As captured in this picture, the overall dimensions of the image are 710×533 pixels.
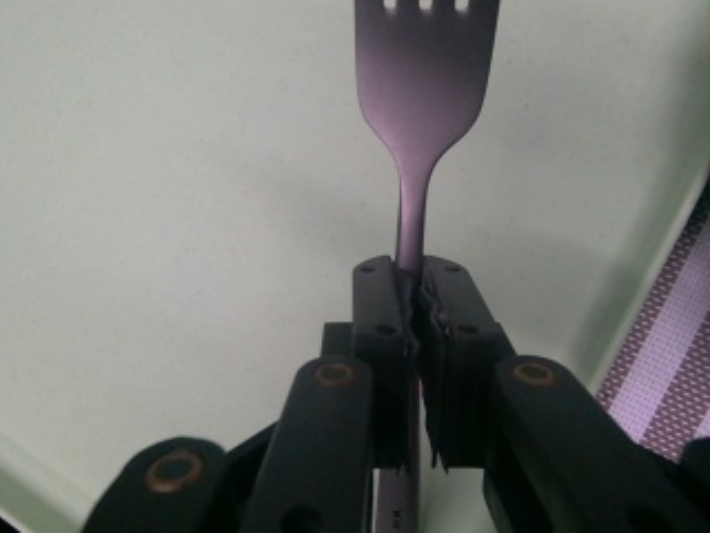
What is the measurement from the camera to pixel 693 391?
5.36 inches

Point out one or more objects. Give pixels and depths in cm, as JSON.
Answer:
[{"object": "fork", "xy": [424, 101], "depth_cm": 9.2}]

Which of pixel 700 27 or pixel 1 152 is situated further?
pixel 1 152

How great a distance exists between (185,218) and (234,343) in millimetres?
49

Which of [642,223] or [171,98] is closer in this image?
[642,223]

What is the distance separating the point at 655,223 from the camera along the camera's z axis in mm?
133

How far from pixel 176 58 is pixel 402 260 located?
13.4 cm

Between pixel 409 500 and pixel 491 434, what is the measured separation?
0.02 m

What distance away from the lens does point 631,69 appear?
139mm

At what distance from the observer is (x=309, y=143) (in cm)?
16.7

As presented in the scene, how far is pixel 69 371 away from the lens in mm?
190

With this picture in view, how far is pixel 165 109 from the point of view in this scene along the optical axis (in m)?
0.18

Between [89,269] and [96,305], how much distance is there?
1.4 centimetres

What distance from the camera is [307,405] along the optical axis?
0.06 meters

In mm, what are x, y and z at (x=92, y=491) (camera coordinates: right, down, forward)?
(-100, 86, 185)

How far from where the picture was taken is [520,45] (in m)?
0.15

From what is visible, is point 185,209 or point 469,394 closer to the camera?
point 469,394

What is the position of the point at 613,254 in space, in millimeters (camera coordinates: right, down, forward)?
(76, -4, 139)
